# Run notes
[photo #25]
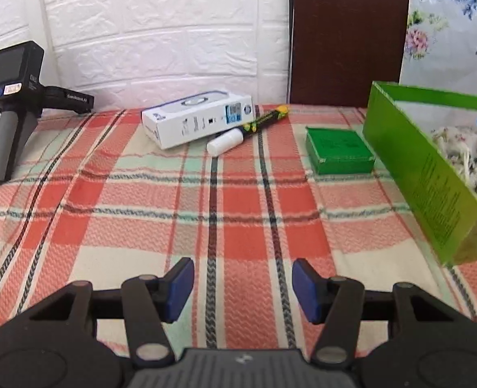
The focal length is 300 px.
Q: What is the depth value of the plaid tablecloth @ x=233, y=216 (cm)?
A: 25 cm, roughly.
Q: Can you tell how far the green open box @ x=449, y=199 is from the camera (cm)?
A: 19 cm.
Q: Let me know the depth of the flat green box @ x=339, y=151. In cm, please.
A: It's roughly 29 cm from the lens.
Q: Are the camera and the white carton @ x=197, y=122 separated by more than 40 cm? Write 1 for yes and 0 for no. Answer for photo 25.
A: 0
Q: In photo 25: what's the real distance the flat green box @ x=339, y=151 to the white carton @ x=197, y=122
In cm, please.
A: Around 15 cm, point to point.
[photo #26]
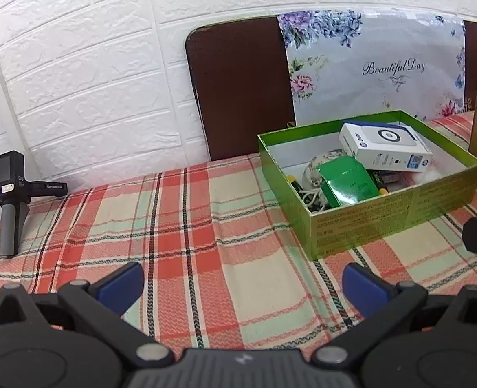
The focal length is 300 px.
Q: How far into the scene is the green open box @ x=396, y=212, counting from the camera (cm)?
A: 32 cm, roughly.
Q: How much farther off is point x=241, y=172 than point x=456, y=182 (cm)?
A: 20 cm more distance.
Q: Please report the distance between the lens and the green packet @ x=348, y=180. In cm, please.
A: 34 cm or so.
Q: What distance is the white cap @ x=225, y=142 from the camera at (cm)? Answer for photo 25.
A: Around 32 cm.
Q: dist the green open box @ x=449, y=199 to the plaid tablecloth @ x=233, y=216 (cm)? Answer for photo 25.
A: Roughly 18 cm.
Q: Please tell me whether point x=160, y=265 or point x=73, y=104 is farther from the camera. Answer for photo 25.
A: That would be point x=73, y=104.
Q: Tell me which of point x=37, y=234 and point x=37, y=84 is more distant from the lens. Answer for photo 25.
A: Point x=37, y=84 is the farther one.
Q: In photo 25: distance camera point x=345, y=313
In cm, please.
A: Looks like 8 cm.
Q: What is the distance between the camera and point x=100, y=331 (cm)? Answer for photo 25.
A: Maybe 17 cm.
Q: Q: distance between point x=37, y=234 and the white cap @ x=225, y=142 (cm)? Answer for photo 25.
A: approx 21 cm
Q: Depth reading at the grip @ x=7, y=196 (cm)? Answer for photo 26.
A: Its depth is about 42 cm.
